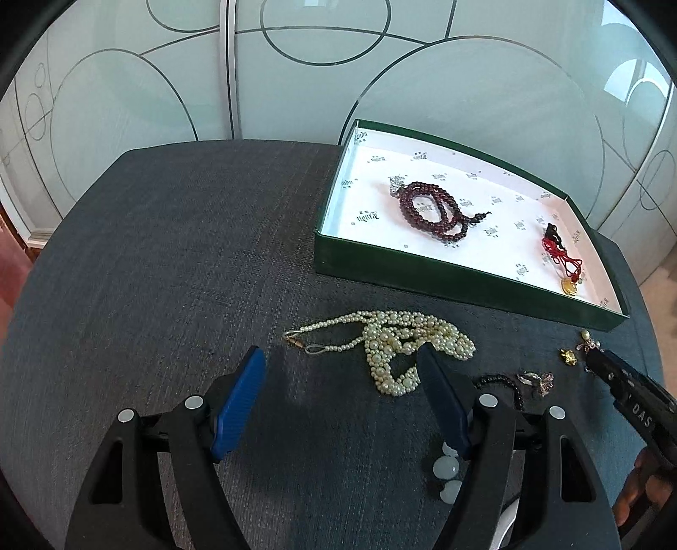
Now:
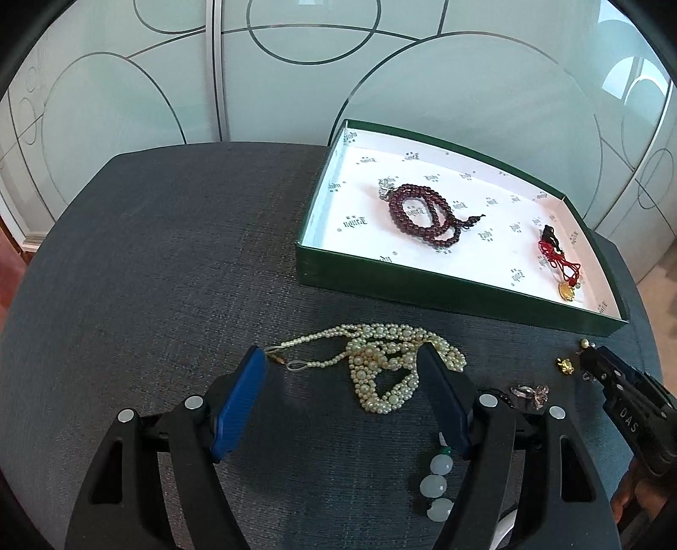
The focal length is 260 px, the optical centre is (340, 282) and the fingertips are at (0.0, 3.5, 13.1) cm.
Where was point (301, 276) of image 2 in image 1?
[319, 264]
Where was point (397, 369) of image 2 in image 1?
[411, 353]
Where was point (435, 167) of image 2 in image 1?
[442, 167]
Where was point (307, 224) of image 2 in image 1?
[325, 216]
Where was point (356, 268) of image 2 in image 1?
[371, 257]
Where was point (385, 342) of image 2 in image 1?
[399, 328]
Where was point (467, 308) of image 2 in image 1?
[475, 298]
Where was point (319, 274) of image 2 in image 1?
[336, 262]
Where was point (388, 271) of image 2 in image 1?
[402, 261]
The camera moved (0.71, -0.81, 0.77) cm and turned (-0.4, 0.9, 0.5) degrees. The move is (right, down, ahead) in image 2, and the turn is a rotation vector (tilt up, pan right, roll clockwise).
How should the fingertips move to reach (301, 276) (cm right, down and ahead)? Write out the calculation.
Same point in image 1: (319, 264)
Lens distortion: small
Corrected for the turn = (319, 264) rotated by (0.4, -0.9, -0.5) degrees = (315, 262)
Shift in x = 315 - 301 = 14 px
Pixels from centre = 315 - 340 = -25 px
Depth = (focal length × move right - pixels from centre × move ahead) / shift = (260 × 0.71 - (-25) × 0.77) / 14 = (184.6 - (-19.25)) / 14 = 203.85 / 14 = 14.6 cm
Right of the camera = (x - centre x) × depth / focal length = (301 - 340) × 14.6 / 260 = -2.2 cm
Down from the camera = (y - centre y) × depth / focal length = (276 - 282) × 14.6 / 260 = -0.3 cm
Offset = (right, down, depth) - fingertips = (-2.2, -0.3, 14.6) - (0.0, 3.5, 13.1) = (-2.2, -3.8, 1.5) cm
Between the fingers? no
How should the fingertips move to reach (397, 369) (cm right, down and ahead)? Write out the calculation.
Same point in image 1: (411, 353)
Lens distortion: small
Corrected for the turn = (411, 353) rotated by (0.4, -0.9, -0.5) degrees = (407, 350)
Shift in y = 350 - 369 = -19 px
Pixels from centre = 350 - 282 = 68 px
Depth = (focal length × move down - pixels from centre × move ahead) / shift = (260 × (-0.81) - 68 × 0.77) / (-19) = (-210.6 - 52.36) / (-19) = -262.96 / (-19) = 13.8 cm
Right of the camera ≈ 3.2 cm
Down from the camera ≈ 4.9 cm
Offset = (right, down, depth) - fingertips = (3.2, 4.9, 13.8) - (0.0, 3.5, 13.1) = (3.2, 1.4, 0.7) cm
Between the fingers? maybe
